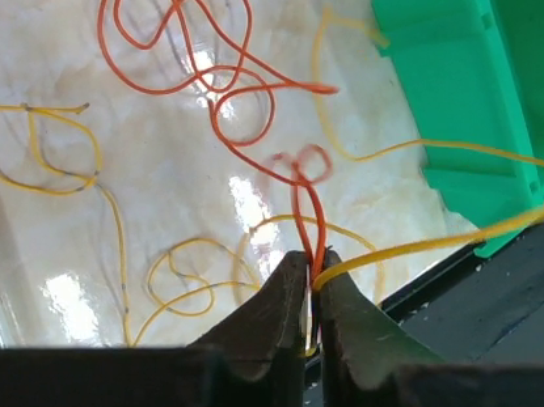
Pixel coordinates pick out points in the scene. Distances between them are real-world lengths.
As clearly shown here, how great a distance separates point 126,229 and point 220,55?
0.10m

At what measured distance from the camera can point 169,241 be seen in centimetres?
25.1

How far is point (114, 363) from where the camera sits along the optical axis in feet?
0.12

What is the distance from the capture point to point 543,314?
0.39 m

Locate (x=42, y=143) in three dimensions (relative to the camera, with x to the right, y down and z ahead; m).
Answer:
(-0.096, -0.025, 0.221)

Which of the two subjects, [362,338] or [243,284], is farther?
[243,284]

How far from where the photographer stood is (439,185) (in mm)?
313

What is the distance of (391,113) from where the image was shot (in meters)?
0.30

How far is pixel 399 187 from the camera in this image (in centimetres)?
31.4

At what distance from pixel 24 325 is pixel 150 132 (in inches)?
3.91

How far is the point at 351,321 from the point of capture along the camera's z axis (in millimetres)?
92

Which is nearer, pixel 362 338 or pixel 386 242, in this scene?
pixel 362 338

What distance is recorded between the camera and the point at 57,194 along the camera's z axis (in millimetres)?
225

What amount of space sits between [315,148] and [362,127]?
0.04 m

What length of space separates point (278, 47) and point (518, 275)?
253mm

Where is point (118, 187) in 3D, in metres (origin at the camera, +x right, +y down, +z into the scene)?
(-0.069, -0.007, 0.237)

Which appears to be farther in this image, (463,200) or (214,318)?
(463,200)

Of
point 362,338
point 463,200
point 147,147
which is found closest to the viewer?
point 362,338

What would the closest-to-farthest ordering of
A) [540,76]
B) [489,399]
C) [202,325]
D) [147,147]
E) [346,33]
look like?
[489,399]
[147,147]
[202,325]
[346,33]
[540,76]

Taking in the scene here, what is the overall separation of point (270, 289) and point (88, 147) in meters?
0.15

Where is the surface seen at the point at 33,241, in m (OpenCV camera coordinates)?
(-0.101, 0.016, 0.223)

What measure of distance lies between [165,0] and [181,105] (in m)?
0.05

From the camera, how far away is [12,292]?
0.22m
